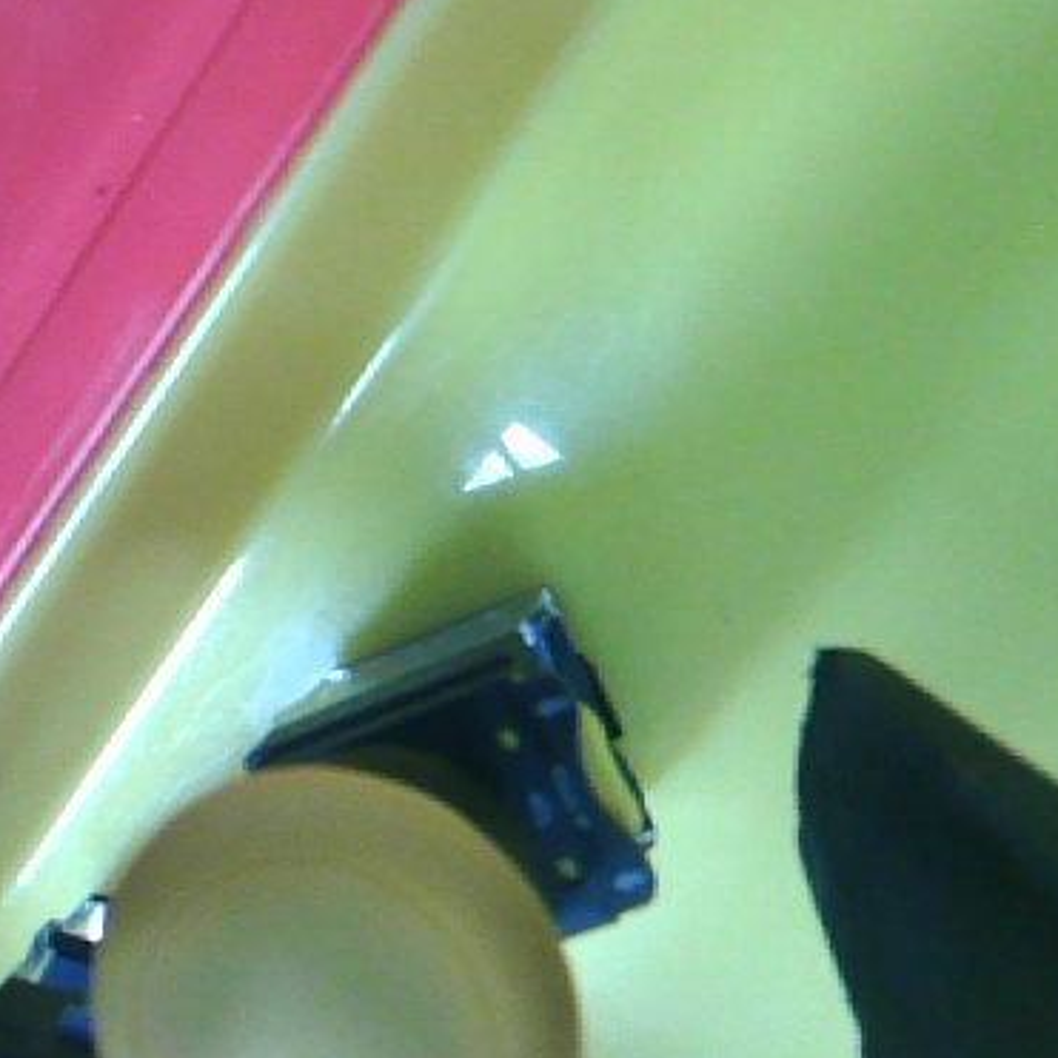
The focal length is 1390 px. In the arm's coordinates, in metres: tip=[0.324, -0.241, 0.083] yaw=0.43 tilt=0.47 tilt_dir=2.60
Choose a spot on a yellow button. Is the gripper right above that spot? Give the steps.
Yellow button: at (346, 956)
Going straight down, the gripper lands at: (377, 777)
Error right in the image ≈ 0.004 m
Error up in the image ≈ -0.006 m
Image right, in the arm's axes = (cos(yaw), sin(yaw)) = (cos(0.43), sin(0.43)) = (0.909, 0.417)
Image up, in the arm's axes = (-sin(yaw), cos(yaw)) = (-0.417, 0.909)
Move = error right × image right + error up × image up = 0.004 × (0.909, 0.417) + (-0.006) × (-0.417, 0.909) = (0.006, -0.004) m
Goal = tip + move = (0.324, -0.241) + (0.006, -0.004) = (0.330, -0.245) m
Distance to move = √(0.006² + (-0.004)²) = 0.007 m
Lined up (within 0.02 m)? 0.007 < 0.02, so yes
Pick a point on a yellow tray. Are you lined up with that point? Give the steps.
Yellow tray: at (874, 229)
Going straight down, the gripper lands at: (377, 777)
Error right in the image ≈ 0.044 m
Error up in the image ≈ 0.051 m
Image right, in the arm's axes = (cos(yaw), sin(yaw)) = (cos(0.43), sin(0.43)) = (0.909, 0.417)
Image up, in the arm's axes = (-sin(yaw), cos(yaw)) = (-0.417, 0.909)
Move = error right × image right + error up × image up = 0.044 × (0.909, 0.417) + 0.051 × (-0.417, 0.909) = (0.019, 0.065) m
Goal = tip + move = (0.324, -0.241) + (0.019, 0.065) = (0.343, -0.176) m
Distance to move = √(0.019² + 0.065²) = 0.068 m
Lined up (within 0.02 m)? 0.068 ≥ 0.02, so no
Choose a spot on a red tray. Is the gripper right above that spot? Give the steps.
Red tray: at (49, 1)
Going straight down, the gripper lands at: (377, 777)
Error right in the image ≈ -0.055 m
Error up in the image ≈ 0.087 m
Image right, in the arm's axes = (cos(yaw), sin(yaw)) = (cos(0.43), sin(0.43)) = (0.909, 0.417)
Image up, in the arm's axes = (-sin(yaw), cos(yaw)) = (-0.417, 0.909)
Move = error right × image right + error up × image up = -0.055 × (0.909, 0.417) + 0.087 × (-0.417, 0.909) = (-0.086, 0.056) m
Goal = tip + move = (0.324, -0.241) + (-0.086, 0.056) = (0.238, -0.185) m
Distance to move = √((-0.086)² + 0.056²) = 0.103 m
Lined up (within 0.02 m)? 0.103 ≥ 0.02, so no
